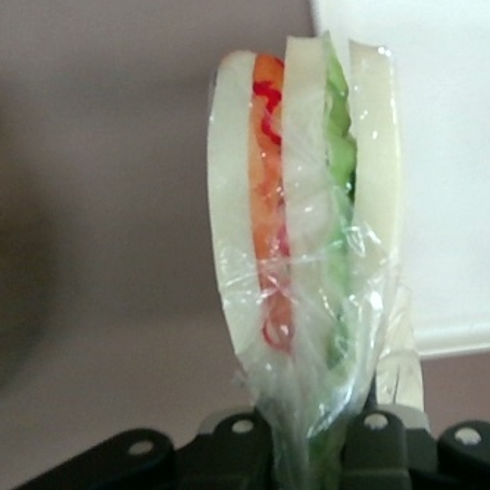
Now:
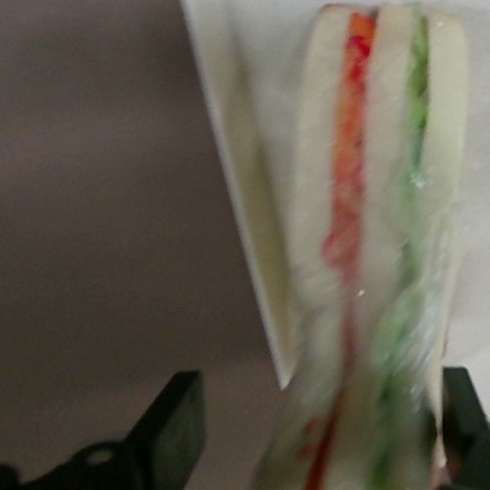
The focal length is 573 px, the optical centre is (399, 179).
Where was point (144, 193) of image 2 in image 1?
hidden
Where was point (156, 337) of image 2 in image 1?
hidden
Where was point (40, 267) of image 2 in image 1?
[183, 206]
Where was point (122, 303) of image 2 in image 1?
hidden
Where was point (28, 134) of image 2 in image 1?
[186, 108]
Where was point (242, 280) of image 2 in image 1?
hidden
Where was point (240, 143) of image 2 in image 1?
hidden
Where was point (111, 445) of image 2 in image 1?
on the gripper
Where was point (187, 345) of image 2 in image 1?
hidden
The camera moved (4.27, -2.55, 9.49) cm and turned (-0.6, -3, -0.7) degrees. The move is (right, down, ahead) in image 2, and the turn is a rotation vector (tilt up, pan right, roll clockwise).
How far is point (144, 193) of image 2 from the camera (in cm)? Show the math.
In image 1: hidden, so can't triangulate
Depth by eye ≈ 22.3 cm
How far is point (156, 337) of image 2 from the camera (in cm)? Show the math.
In image 1: hidden, so can't triangulate
Depth by eye ≈ 24.8 cm
